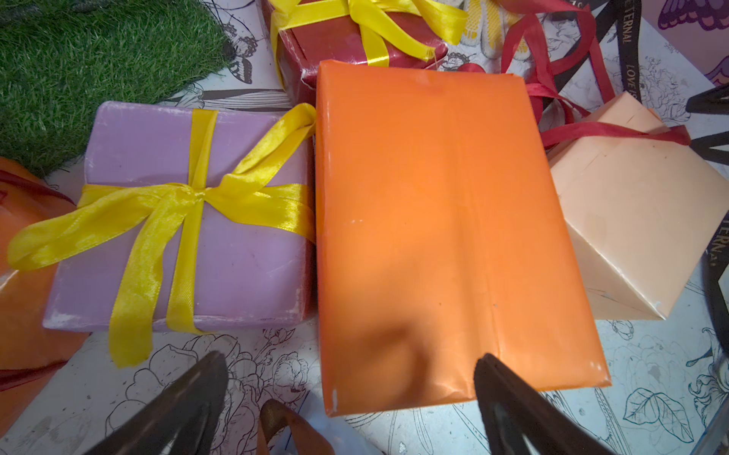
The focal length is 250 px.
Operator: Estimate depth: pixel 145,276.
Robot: around 5.2 inches
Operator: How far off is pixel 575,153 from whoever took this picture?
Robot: around 8.6 inches
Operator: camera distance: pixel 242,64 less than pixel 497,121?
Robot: no
